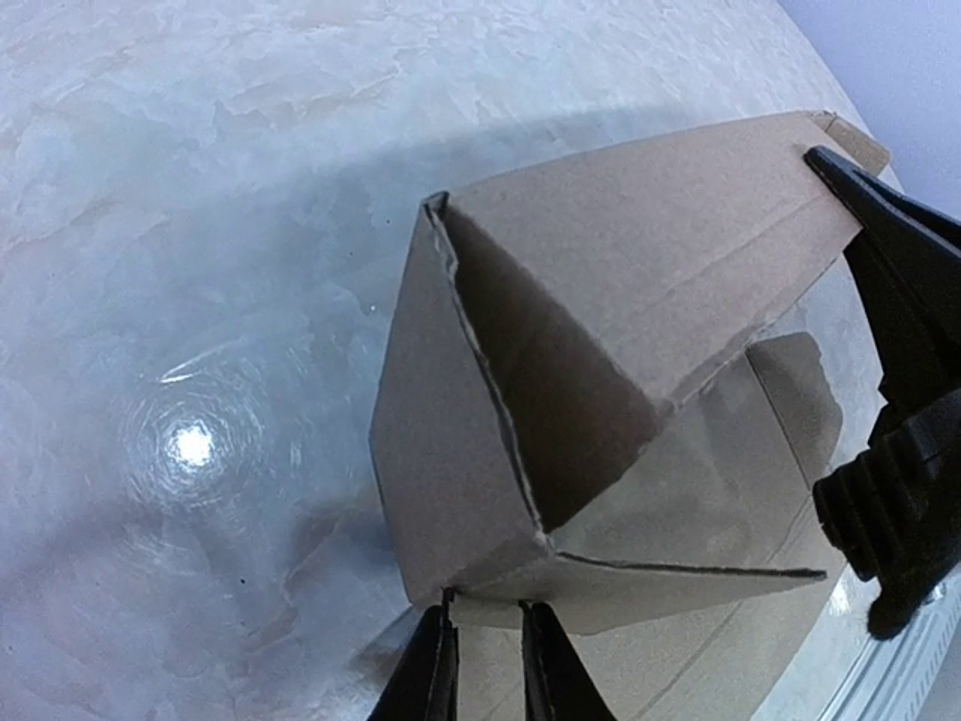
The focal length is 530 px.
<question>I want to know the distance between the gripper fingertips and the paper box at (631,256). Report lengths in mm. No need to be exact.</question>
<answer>72 millimetres</answer>
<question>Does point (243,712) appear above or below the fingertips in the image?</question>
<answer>below</answer>
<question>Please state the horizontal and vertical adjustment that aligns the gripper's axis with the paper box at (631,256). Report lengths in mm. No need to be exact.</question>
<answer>23 millimetres to the right; 66 millimetres up</answer>
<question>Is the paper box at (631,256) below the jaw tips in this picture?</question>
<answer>no</answer>
